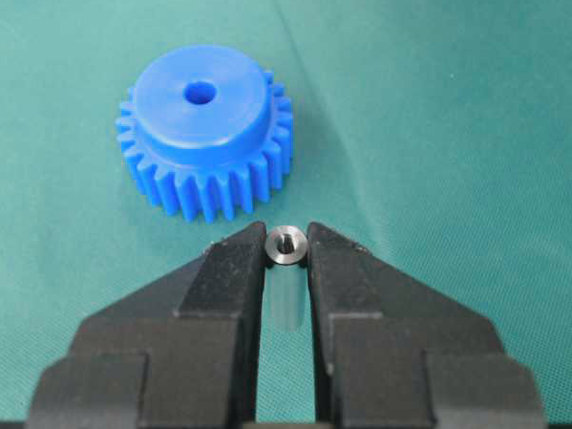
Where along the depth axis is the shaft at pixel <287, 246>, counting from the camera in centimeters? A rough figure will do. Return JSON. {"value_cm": 14}
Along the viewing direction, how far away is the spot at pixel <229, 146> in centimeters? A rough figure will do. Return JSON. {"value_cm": 26}
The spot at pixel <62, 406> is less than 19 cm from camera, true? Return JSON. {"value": true}
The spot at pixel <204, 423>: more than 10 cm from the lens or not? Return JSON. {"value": false}
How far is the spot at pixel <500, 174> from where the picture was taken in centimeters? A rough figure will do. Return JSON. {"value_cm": 30}
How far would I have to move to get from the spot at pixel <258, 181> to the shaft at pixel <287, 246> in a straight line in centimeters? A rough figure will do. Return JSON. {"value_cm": 14}
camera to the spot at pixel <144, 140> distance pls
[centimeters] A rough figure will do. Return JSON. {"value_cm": 27}
